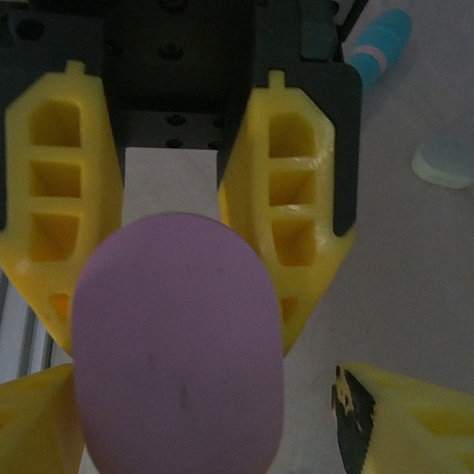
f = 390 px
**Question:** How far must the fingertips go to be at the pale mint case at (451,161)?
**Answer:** About 13.4 inches

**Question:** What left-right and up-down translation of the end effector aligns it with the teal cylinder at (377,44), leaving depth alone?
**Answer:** Right 6.4 inches and up 3.0 inches

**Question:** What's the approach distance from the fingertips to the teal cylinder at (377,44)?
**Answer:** About 13.6 inches

